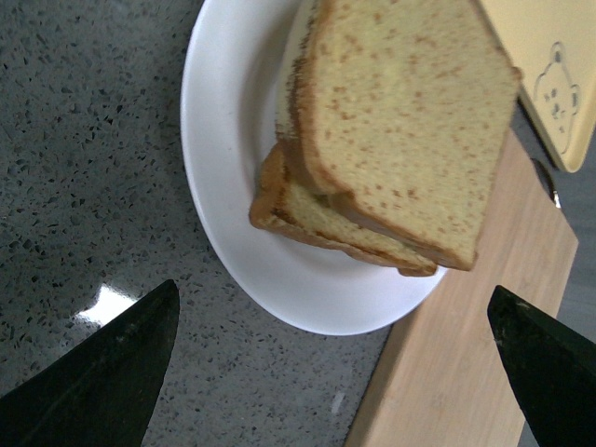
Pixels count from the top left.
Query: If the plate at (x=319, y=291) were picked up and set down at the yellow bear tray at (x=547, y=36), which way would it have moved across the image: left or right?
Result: Right
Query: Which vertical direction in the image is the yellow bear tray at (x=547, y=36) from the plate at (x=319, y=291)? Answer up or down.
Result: Up
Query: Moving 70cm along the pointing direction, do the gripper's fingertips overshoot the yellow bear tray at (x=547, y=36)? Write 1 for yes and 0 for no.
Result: 1
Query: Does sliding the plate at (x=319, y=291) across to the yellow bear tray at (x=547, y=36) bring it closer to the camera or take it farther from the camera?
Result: Farther
